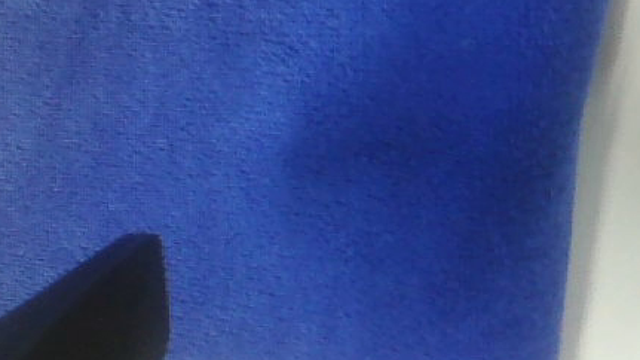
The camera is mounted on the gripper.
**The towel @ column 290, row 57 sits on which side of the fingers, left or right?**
Left

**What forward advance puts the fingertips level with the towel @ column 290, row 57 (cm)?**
3.3 cm

